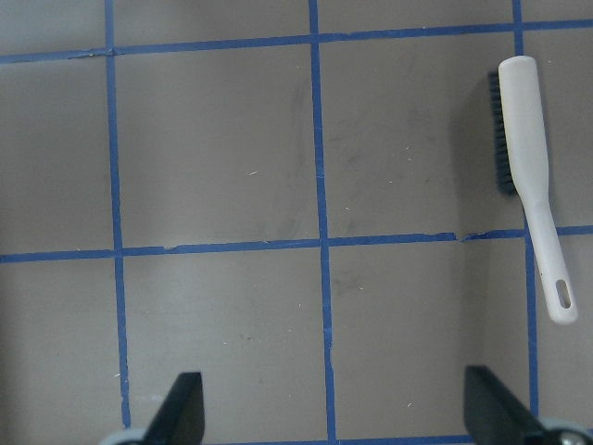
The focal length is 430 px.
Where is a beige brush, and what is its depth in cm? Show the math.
Pixel: (534, 176)
Edges: (513, 57), (558, 323)
Size in the image = sqrt((558 - 513)**2 + (323 - 57)**2) = 270 px
True size ~ 27.2 cm
Depth = focal length * true size / size in the image = 430 * 27.2 / 270 = 43.3 cm
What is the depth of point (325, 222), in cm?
50.1
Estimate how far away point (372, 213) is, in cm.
49.9
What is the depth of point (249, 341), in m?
0.506
